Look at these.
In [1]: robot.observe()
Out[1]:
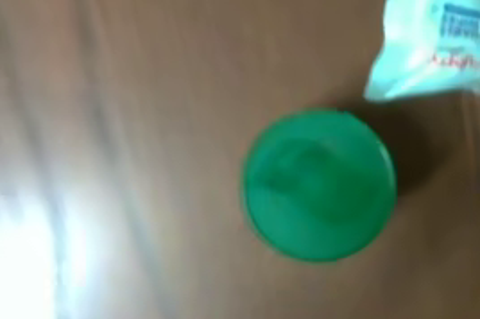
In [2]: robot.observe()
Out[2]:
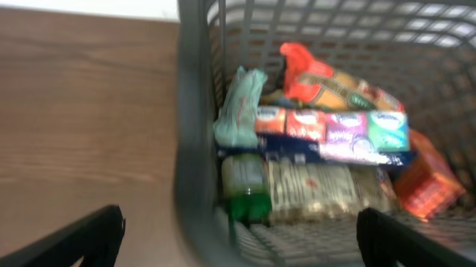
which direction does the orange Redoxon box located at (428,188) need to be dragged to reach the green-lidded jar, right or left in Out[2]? Left
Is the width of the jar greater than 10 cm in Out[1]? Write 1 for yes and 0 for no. 0
